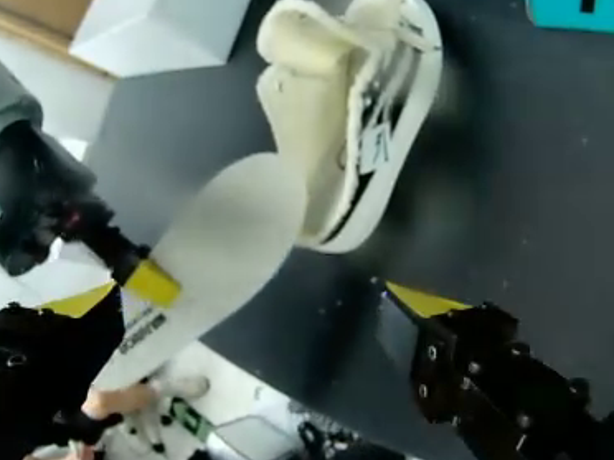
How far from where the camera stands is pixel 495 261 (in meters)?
0.242

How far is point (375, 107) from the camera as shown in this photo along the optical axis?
235 millimetres

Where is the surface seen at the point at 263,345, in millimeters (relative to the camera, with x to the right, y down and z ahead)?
(-41, 120, 345)

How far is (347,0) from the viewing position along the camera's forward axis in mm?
346

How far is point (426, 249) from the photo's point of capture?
10.78 inches

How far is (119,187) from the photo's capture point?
1.826 feet

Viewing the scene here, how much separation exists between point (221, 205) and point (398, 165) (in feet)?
0.482

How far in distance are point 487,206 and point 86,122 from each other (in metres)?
1.588

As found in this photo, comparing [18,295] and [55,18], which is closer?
[55,18]

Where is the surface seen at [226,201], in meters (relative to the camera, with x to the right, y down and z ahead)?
(-0.059, -0.020, 0.255)

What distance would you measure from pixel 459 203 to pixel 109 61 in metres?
0.642

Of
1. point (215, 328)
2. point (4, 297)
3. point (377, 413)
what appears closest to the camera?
point (377, 413)

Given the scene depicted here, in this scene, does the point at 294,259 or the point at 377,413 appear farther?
the point at 294,259

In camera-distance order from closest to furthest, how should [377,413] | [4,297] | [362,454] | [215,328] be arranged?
[377,413]
[215,328]
[362,454]
[4,297]

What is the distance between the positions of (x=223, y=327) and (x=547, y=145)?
14.28 inches

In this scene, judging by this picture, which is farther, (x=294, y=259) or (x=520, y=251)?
(x=294, y=259)

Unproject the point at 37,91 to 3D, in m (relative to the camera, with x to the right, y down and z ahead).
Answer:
(-1.127, -0.546, 1.060)

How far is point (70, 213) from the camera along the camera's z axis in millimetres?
206

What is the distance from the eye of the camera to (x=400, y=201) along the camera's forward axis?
29.1 cm

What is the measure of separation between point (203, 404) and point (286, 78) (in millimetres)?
1454

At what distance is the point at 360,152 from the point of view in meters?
0.243

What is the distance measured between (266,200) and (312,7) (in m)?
0.140

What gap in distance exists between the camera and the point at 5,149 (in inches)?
7.35
